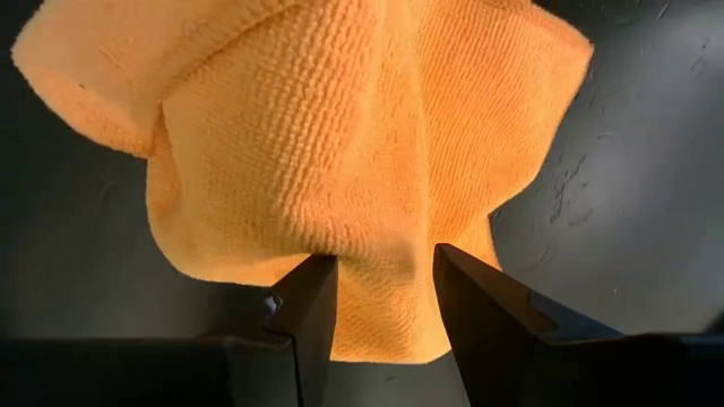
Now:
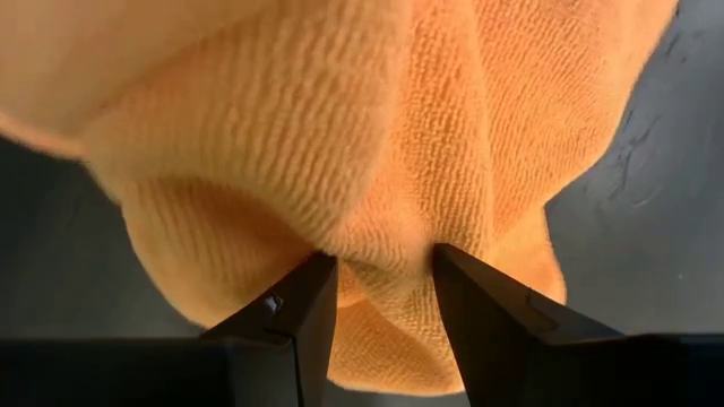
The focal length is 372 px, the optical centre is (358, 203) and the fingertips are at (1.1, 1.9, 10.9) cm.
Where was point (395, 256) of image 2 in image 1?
[372, 252]
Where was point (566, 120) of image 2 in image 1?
[502, 148]
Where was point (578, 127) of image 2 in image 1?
[512, 154]
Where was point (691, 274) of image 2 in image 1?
[626, 288]
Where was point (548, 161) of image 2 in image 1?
[487, 180]
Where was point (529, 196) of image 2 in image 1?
[473, 207]
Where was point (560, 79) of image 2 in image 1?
[495, 117]
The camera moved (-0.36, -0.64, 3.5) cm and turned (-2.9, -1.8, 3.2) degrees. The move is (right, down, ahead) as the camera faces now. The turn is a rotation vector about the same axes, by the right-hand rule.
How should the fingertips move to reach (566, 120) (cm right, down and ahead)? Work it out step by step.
In image 1: (502, 148)
Lens distortion: small
Corrected for the turn = (502, 148) rotated by (2.9, 1.8, -3.2) degrees = (513, 119)
Disparity in x = 513 − 566 = -53 px
Pixels from centre = 513 − 358 = 155 px
Depth = (focal length × move right − pixels from centre × move ahead) / disparity = (372 × (-0.36) − 155 × 3.5) / (-53) = (-133.92 − 542.5) / (-53) = -676.42 / (-53) = 12.8 cm
Right of the camera = (x − centre x) × depth / focal length = (566 − 358) × 12.8 / 372 = 7.2 cm
Down from the camera = (y − centre y) × depth / focal length = (120 − 203) × 12.8 / 372 = -2.9 cm
From the fingertips = (right, down, depth) − fingertips = (7.2, -2.9, 12.8) − (1.1, 1.9, 10.9) = (6.1, -4.8, 1.9) cm
Between the fingers? no
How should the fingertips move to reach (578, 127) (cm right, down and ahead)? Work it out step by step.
In image 1: (512, 154)
Lens distortion: small
Corrected for the turn = (512, 154) rotated by (2.9, 1.8, -3.2) degrees = (524, 125)
Disparity in x = 524 − 578 = -54 px
Pixels from centre = 524 − 358 = 166 px
Depth = (focal length × move right − pixels from centre × move ahead) / disparity = (372 × (-0.36) − 166 × 3.5) / (-54) = (-133.92 − 581) / (-54) = -714.92 / (-54) = 13.2 cm
Right of the camera = (x − centre x) × depth / focal length = (578 − 358) × 13.2 / 372 = 7.8 cm
Down from the camera = (y − centre y) × depth / focal length = (127 − 203) × 13.2 / 372 = -2.7 cm
From the fingertips = (right, down, depth) − fingertips = (7.8, -2.7, 13.2) − (1.1, 1.9, 10.9) = (6.7, -4.6, 2.3) cm
Between the fingers? no
